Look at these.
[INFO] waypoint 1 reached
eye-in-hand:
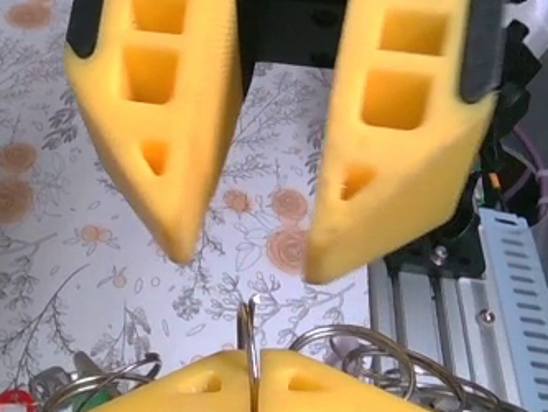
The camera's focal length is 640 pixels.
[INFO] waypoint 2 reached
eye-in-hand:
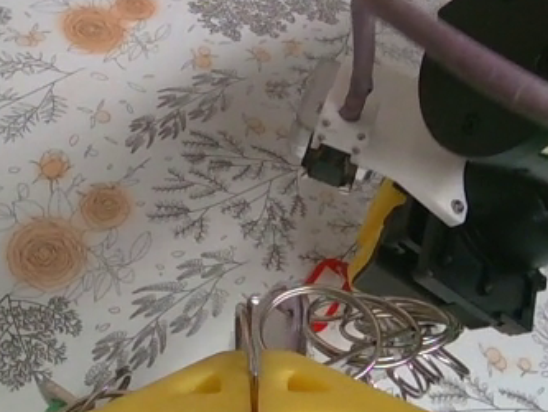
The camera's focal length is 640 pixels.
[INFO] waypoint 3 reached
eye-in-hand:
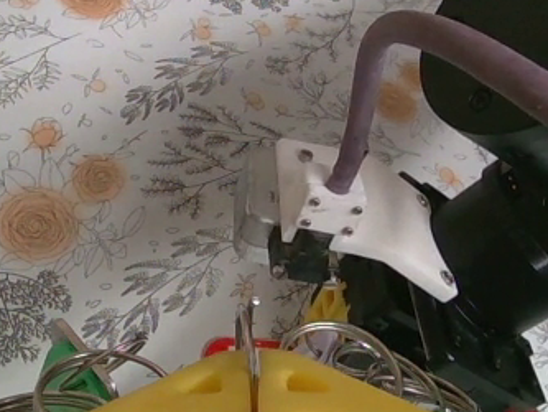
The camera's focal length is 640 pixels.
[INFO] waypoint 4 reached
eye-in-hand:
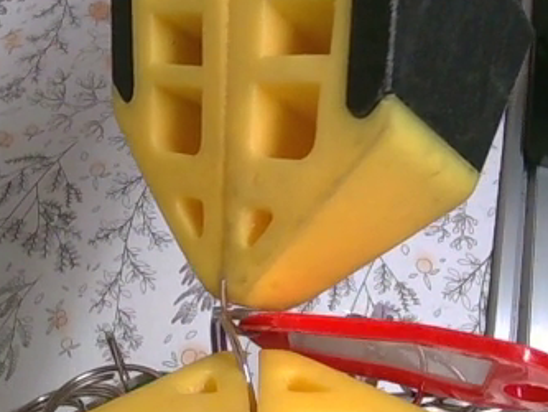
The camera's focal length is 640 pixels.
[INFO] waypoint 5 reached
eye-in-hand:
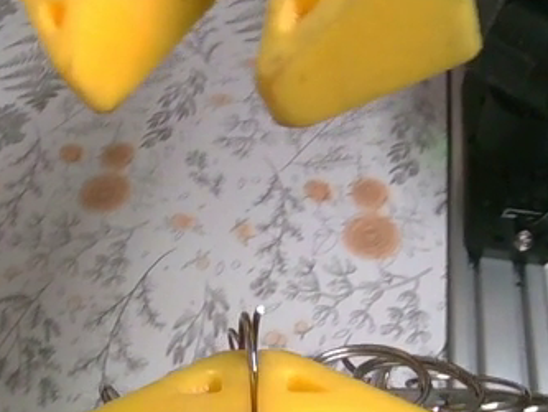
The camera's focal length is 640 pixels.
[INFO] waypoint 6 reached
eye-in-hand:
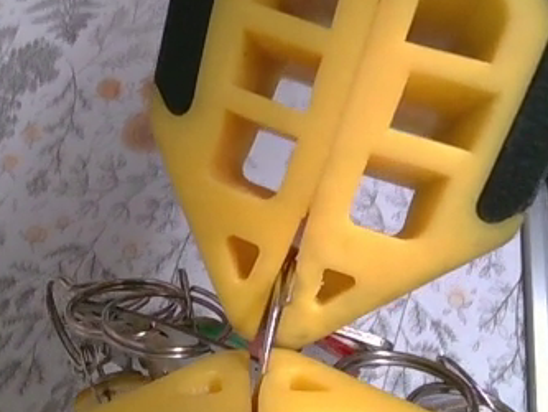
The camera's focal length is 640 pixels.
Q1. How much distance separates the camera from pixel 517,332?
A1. Approx. 37.3 cm.

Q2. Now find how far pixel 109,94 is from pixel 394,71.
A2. Approx. 43.5 cm.

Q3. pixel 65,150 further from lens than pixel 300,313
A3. Yep.

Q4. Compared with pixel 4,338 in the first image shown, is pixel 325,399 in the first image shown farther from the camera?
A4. Nope.

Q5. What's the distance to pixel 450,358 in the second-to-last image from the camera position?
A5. Approx. 40.5 cm.

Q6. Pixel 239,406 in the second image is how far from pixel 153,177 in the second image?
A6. Approx. 31.0 cm.

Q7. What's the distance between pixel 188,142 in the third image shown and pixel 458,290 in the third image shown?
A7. Approx. 18.9 cm.

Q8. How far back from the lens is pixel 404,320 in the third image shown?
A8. Approx. 24.8 cm.

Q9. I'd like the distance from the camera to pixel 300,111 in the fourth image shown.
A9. Approx. 9.0 cm.

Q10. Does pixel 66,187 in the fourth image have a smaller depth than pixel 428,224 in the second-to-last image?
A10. Yep.

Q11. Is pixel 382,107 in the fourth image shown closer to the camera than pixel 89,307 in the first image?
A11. Yep.

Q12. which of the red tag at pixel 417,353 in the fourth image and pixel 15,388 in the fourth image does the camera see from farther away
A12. Pixel 15,388 in the fourth image.

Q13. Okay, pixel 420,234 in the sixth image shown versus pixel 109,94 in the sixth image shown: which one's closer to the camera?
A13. Pixel 420,234 in the sixth image shown.

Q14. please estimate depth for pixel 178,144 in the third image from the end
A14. Approx. 10.1 cm.

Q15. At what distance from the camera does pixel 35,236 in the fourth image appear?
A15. Approx. 36.6 cm.

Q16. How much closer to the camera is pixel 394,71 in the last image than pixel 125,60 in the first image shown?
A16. 3.1 cm.

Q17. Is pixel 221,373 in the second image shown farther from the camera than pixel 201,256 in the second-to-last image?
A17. Nope.

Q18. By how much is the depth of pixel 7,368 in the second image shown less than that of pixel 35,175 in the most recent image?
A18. 15.7 cm.

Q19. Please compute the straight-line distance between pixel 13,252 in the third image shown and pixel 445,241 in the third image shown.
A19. Approx. 19.8 cm.

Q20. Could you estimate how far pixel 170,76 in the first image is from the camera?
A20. Approx. 11.3 cm.

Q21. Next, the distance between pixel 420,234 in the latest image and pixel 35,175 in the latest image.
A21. Approx. 41.2 cm.

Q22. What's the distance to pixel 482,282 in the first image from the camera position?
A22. Approx. 46.6 cm.

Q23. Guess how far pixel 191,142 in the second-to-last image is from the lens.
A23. Approx. 52.7 cm.

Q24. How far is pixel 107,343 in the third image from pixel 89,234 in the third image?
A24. Approx. 5.7 cm.

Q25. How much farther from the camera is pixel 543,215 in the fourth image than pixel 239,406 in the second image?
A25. 32.2 cm.

